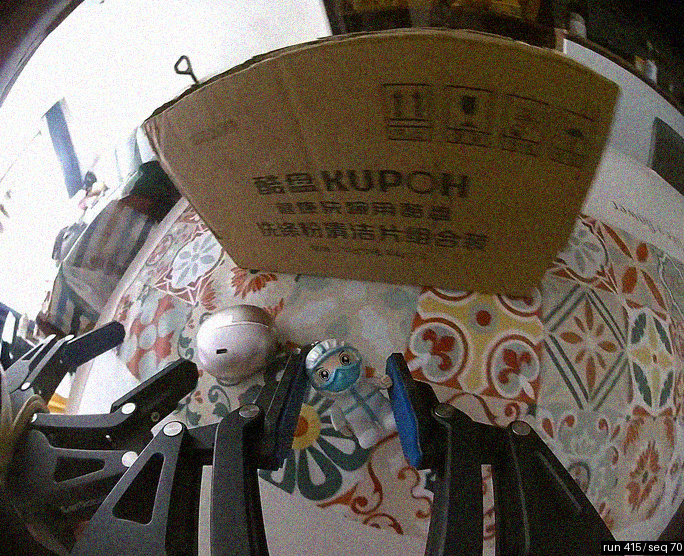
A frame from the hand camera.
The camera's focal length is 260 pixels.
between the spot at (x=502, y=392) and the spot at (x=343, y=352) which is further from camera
The spot at (x=502, y=392).

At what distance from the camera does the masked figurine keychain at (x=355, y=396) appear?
3.8 in.

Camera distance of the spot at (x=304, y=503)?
4.6 in.

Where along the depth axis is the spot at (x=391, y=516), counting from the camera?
4.1 in.

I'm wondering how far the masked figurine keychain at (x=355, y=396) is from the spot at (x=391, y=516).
3.4 in.

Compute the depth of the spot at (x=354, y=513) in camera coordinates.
4.3 in.

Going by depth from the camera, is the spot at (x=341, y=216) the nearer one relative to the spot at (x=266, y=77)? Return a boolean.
False

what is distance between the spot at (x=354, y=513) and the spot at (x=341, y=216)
6.5 in.

